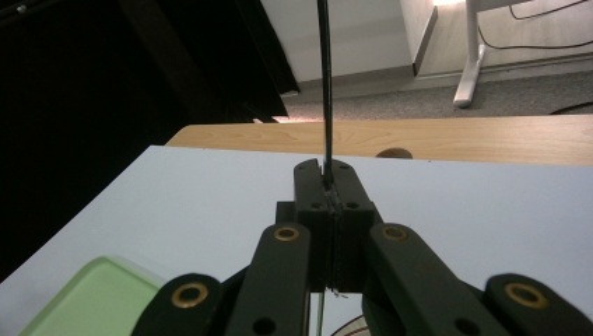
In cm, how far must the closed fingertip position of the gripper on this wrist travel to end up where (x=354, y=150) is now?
32.4

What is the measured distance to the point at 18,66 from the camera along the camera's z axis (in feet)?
3.297

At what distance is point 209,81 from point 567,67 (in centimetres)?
163.6

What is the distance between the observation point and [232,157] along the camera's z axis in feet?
1.655

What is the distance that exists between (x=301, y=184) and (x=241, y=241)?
0.926ft

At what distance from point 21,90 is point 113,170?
403 millimetres

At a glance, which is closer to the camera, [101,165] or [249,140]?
[249,140]

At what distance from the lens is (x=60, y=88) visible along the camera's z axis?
43.37 inches

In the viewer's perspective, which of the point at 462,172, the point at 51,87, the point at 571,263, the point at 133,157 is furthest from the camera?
the point at 133,157

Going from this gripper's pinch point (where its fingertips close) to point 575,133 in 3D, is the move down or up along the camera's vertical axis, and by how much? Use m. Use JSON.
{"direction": "up", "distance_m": 0.041}

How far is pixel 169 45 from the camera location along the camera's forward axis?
1.428m

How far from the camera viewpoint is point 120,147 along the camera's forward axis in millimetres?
1286

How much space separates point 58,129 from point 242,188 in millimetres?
1044

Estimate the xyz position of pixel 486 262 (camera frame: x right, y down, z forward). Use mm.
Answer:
(149, 74, 236)

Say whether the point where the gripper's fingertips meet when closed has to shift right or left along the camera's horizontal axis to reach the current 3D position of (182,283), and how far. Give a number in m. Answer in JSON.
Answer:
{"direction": "left", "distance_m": 0.030}

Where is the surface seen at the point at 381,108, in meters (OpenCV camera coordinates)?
(0.444, -0.308, 1.585)

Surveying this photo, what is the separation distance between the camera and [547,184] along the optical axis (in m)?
0.261

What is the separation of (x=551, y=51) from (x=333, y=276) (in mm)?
1803

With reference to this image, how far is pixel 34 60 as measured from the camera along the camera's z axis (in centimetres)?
103.8

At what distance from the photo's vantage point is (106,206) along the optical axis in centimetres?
55.6

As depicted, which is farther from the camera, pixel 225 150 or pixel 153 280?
pixel 225 150

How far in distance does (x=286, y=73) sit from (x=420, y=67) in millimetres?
829

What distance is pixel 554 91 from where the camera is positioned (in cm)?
120.7

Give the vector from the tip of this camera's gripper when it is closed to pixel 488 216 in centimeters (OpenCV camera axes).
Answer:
(15.8, 3.5, 14.9)

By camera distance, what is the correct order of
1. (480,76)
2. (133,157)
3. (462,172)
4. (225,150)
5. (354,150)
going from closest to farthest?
(462,172), (354,150), (225,150), (133,157), (480,76)

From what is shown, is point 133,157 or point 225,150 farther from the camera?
point 133,157

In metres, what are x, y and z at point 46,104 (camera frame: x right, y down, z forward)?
(-0.881, -0.224, 1.068)
